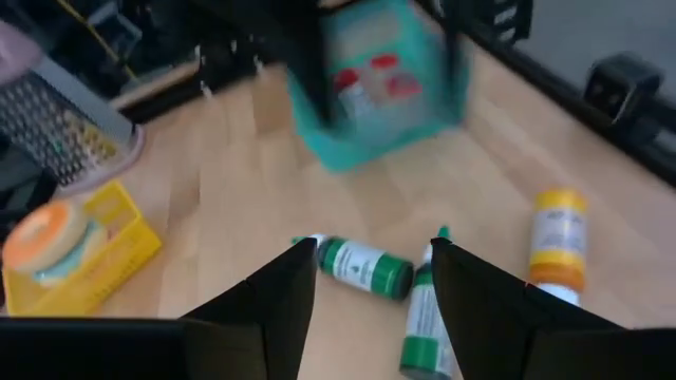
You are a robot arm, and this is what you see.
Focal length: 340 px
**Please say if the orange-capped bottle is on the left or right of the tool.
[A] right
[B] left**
A

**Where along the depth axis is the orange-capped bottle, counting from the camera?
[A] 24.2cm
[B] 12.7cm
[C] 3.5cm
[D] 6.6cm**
A

